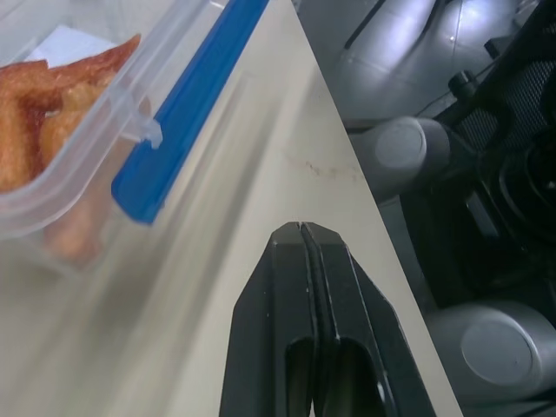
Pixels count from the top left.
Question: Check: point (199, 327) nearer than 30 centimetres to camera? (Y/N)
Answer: Y

